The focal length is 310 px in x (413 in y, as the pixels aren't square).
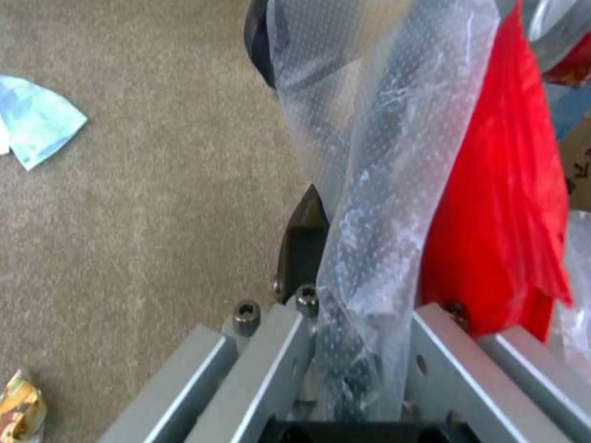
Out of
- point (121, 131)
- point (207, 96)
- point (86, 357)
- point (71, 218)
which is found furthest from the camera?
point (207, 96)

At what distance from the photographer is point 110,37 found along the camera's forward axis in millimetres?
483

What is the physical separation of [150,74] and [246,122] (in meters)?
0.157

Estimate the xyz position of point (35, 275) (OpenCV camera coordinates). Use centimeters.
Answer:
(-29.7, 4.6, 35.1)

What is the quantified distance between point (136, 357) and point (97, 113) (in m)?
0.266

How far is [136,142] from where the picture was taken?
42.9 centimetres

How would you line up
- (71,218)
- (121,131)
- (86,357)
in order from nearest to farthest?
1. (86,357)
2. (71,218)
3. (121,131)

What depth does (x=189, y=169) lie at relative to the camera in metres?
0.429

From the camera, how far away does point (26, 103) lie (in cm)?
39.3

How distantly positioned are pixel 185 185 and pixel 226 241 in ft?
0.273

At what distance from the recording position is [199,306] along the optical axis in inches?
14.56

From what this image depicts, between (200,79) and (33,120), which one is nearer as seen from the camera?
(33,120)

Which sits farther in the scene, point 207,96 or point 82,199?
point 207,96

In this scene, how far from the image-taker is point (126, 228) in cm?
38.7

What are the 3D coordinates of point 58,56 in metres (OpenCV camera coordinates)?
(-0.351, -0.184, 0.455)

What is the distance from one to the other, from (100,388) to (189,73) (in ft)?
1.140

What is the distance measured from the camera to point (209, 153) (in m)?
0.442

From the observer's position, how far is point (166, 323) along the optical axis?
0.357 m

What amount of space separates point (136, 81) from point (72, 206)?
169 millimetres

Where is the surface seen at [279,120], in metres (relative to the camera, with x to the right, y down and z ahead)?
(-0.025, -0.119, 0.486)

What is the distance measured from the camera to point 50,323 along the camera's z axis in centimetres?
33.8

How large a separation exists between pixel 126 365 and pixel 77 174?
0.201 metres

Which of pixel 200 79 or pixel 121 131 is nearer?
pixel 121 131
